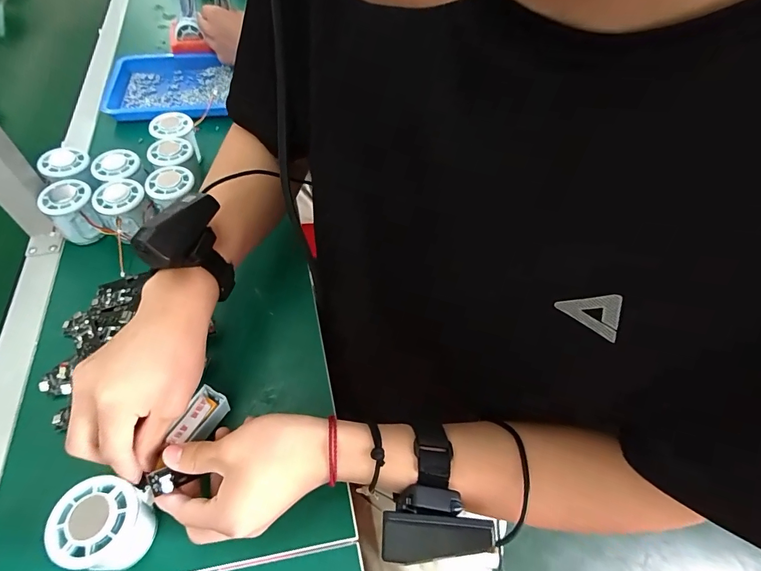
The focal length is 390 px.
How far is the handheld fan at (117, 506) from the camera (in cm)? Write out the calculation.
Opposite edges: (45, 551), (229, 409)
Physical span ≈ 19.2 cm
Span in pixels = sqrt((229 - 45)^2 + (551 - 409)^2) = 232 px
Depth = focal length * physical span / span in pixels = 390 * 19.2 / 232 = 32.3 cm
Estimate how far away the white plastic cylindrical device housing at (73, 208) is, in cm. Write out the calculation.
Opposite edges: (61, 180), (81, 245)
Physical span ≈ 8.4 cm
Span in pixels = sqrt((81 - 61)^2 + (245 - 180)^2) = 68 px
Depth = focal length * physical span / span in pixels = 390 * 8.4 / 68 = 48.2 cm
